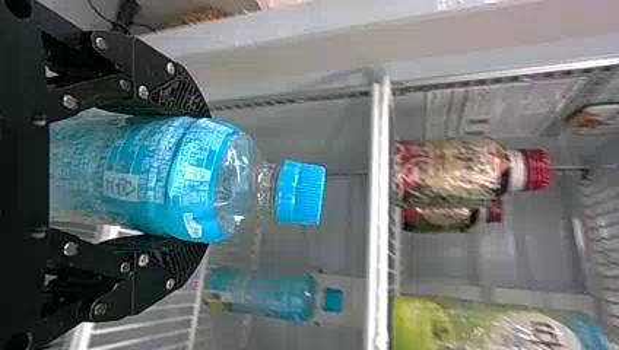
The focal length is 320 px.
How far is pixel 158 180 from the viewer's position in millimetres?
135

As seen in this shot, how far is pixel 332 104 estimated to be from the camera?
14.38 inches

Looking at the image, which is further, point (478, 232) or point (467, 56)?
point (478, 232)

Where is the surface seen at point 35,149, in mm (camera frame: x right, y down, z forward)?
(-73, -6, 82)

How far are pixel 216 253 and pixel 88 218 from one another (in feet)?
1.251

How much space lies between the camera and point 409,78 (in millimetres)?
310

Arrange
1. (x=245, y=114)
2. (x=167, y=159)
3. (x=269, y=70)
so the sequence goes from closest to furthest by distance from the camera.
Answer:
(x=167, y=159) → (x=269, y=70) → (x=245, y=114)

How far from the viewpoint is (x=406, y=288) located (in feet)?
1.795

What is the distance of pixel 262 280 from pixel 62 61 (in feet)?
1.274

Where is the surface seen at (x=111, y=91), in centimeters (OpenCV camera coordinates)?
(-7.4, -3.0, 11.4)

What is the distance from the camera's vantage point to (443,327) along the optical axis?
0.788 ft

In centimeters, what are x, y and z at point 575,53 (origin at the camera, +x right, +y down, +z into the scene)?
(21.7, -10.0, 26.2)

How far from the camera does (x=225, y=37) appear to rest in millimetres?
297

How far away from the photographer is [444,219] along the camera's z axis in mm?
410

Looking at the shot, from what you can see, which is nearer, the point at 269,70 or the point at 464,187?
the point at 464,187

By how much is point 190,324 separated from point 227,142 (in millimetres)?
401

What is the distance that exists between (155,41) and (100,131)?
0.727 ft

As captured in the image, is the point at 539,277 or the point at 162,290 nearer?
the point at 162,290

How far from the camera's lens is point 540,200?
52.9cm

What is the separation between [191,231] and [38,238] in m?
0.062

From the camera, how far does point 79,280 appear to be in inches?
4.29

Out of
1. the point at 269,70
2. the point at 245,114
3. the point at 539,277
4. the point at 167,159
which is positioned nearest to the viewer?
the point at 167,159

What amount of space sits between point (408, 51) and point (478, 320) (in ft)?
0.736
